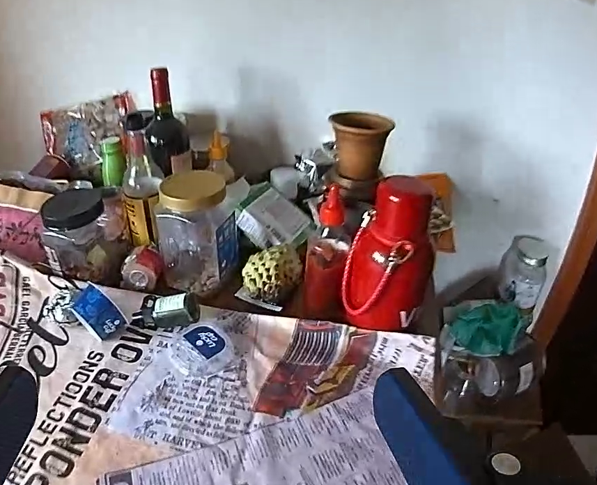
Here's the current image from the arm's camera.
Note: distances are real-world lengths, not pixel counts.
[INFO] Distance (pixel x=345, y=465, pixel x=525, y=324): 55.3 centimeters
[INFO] Distance (pixel x=102, y=375, pixel x=416, y=71): 66.2 centimeters
[INFO] Distance (pixel x=82, y=366, pixel x=214, y=31): 58.4 centimeters
[INFO] pixel x=82, y=366 rearward offset from pixel x=345, y=465: 7.7 centimeters
[INFO] pixel x=430, y=475 distance to camera: 8.5 centimeters
